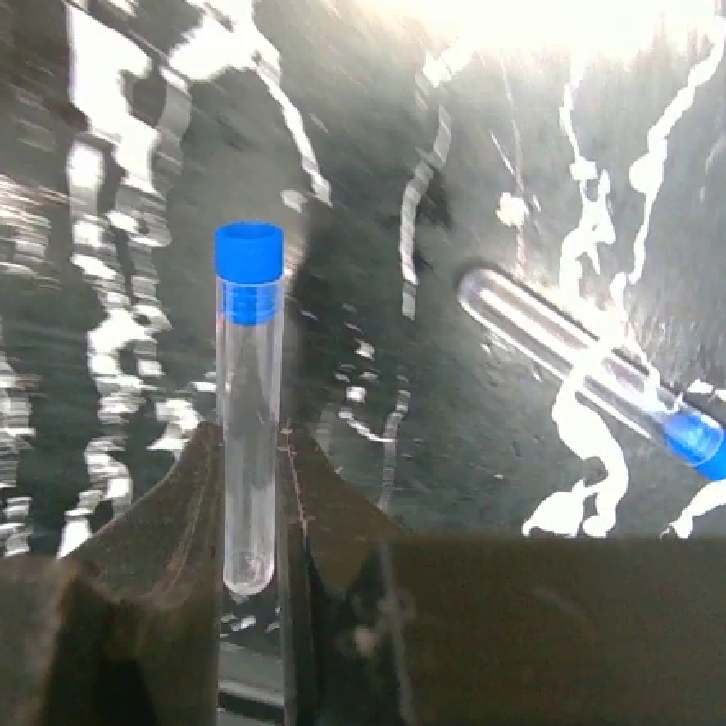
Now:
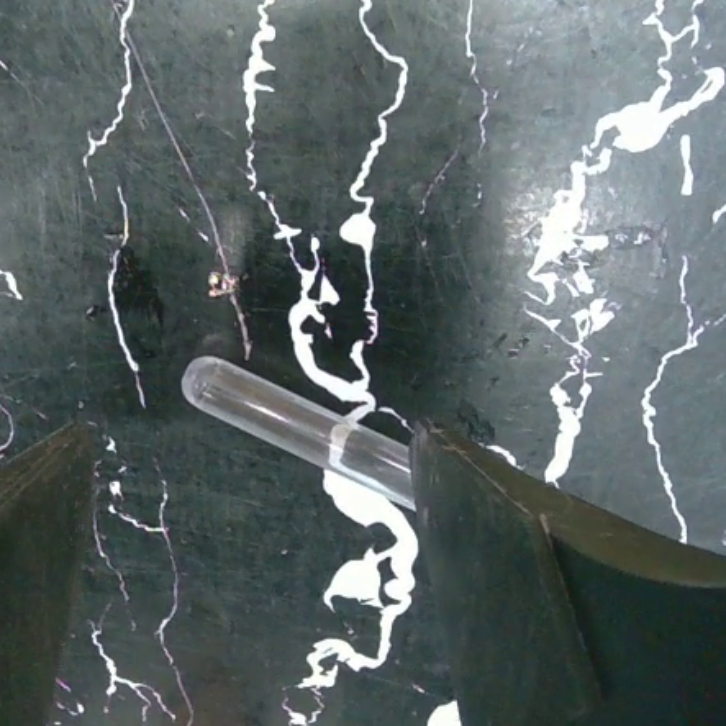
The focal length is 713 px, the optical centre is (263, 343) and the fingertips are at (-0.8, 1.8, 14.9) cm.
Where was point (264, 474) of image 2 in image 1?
[501, 395]
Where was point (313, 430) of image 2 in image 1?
[564, 350]
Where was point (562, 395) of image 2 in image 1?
out of view
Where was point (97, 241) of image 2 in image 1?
[409, 156]
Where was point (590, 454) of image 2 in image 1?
out of view
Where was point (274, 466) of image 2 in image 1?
[512, 388]
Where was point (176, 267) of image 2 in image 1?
[474, 189]
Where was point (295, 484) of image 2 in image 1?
[527, 409]
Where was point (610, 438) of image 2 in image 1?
out of view
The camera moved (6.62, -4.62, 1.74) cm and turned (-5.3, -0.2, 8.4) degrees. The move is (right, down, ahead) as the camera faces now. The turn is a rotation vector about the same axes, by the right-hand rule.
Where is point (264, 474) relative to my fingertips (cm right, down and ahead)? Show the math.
Match in image 1: (501, 395)
Lens distortion: small
Corrected for the turn = (501, 395) rotated by (5.3, 0.2, -8.4) degrees = (504, 294)
Shift in x = 504 − 264 = 240 px
Pixels from centre = 504 − 263 = 241 px
Depth = (focal length × move right − pixels from centre × move ahead) ÷ shift = (713 × 6.62 − 241 × 1.74) ÷ 240 = (4720.06 − 419.34) ÷ 240 = 4300.72 ÷ 240 = 17.9 cm
Right of the camera = (x − centre x) × depth ÷ focal length = (264 − 263) × 17.9 ÷ 713 = 0.0 cm
Down from the camera = (y − centre y) × depth ÷ focal length = (474 − 343) × 17.9 ÷ 713 = 3.3 cm
From the fingertips = (right, down, depth) − fingertips = (0.0, 3.3, 17.9) − (-0.8, 1.8, 14.9) = (0.8, 1.5, 3.0) cm
If I closed now, would that point be between the fingertips? no
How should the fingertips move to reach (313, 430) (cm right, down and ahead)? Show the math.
Match in image 1: (564, 350)
Lens distortion: small
Corrected for the turn = (564, 350) rotated by (5.3, 0.2, -8.4) degrees = (562, 239)
Shift in x = 562 − 313 = 249 px
Pixels from centre = 562 − 263 = 299 px
Depth = (focal length × move right − pixels from centre × move ahead) ÷ shift = (713 × 6.62 − 299 × 1.74) ÷ 249 = (4720.06 − 520.26) ÷ 249 = 4199.8 ÷ 249 = 16.9 cm
Right of the camera = (x − centre x) × depth ÷ focal length = (313 − 263) × 16.9 ÷ 713 = 1.2 cm
Down from the camera = (y − centre y) × depth ÷ focal length = (430 − 343) × 16.9 ÷ 713 = 2.1 cm
From the fingertips = (right, down, depth) − fingertips = (1.2, 2.1, 16.9) − (-0.8, 1.8, 14.9) = (2.0, 0.3, 2.0) cm
If I closed now, would that point be between the fingertips? maybe
